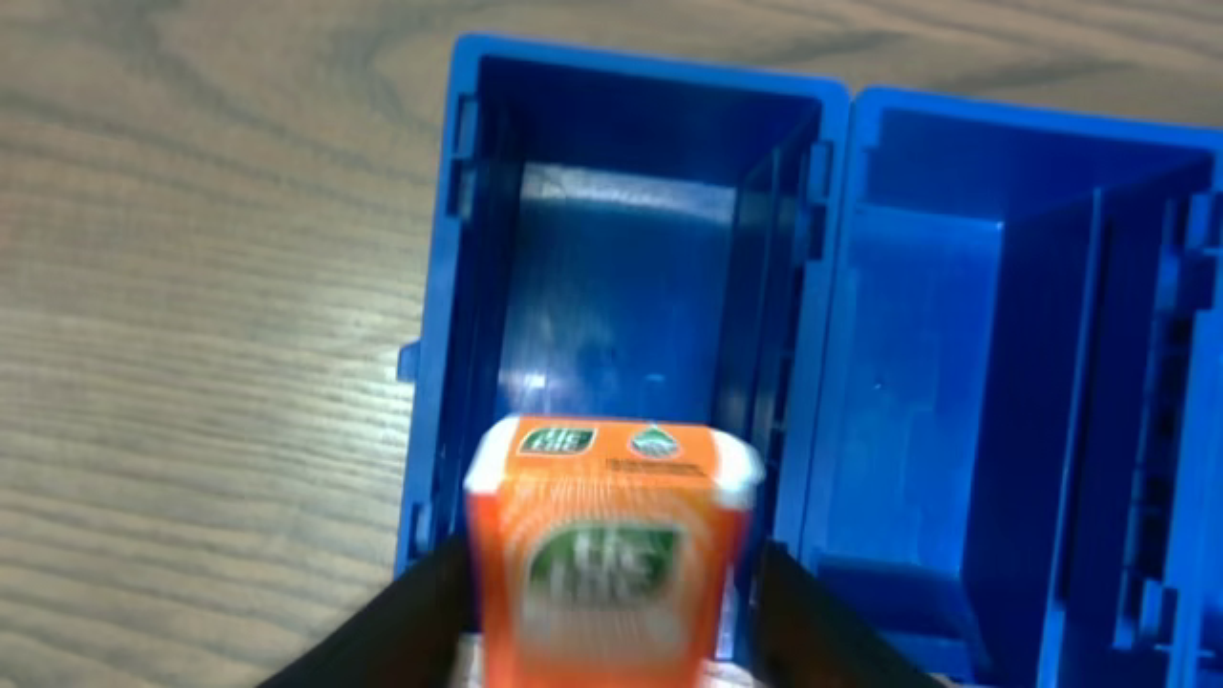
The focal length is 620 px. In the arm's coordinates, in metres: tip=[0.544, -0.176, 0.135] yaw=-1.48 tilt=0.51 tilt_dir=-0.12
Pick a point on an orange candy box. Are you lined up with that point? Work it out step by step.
Orange candy box: pixel (612, 551)
Going straight down, the gripper lands at: (599, 574)
Error right in the picture: about 0.001 m
Error up in the picture: about 0.008 m
Picture right, in the arm's axes = (cos(yaw), sin(yaw)) = (cos(-1.48), sin(-1.48)) = (0.091, -0.996)
Picture up, in the arm's axes = (-sin(yaw), cos(yaw)) = (0.996, 0.091)
Move = error right * picture right + error up * picture up = 0.001 * (0.091, -0.996) + 0.008 * (0.996, 0.091) = (0.008, 0.000) m
New position = tip + move = (0.544, -0.176) + (0.008, 0.000) = (0.552, -0.176) m
Length of the move = sqrt(0.008^2 + 0.000^2) = 0.008 m
Lined up (within 0.02 m)? 0.008 < 0.02, so yes
